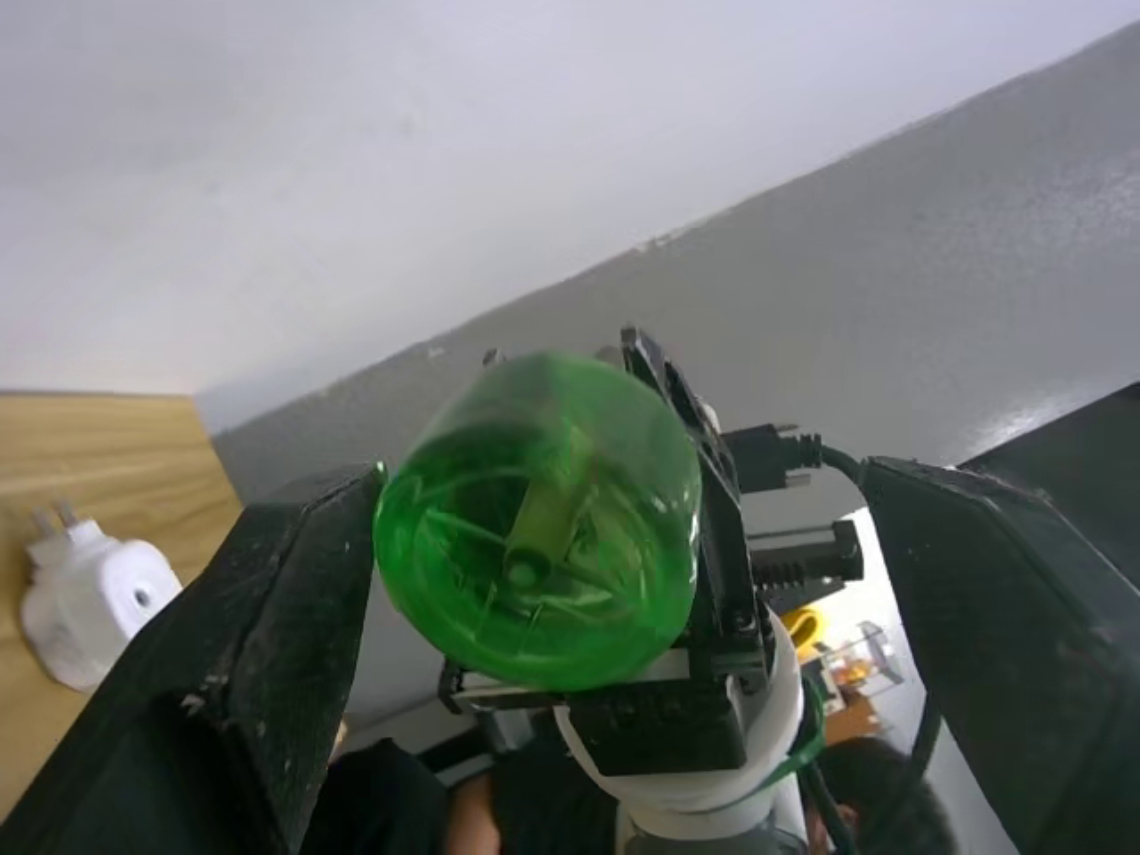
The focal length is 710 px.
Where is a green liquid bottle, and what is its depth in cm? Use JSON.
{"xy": [537, 529], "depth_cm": 9.1}
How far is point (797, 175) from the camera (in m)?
0.69
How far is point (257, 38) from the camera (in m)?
0.20
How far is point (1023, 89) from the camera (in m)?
0.69
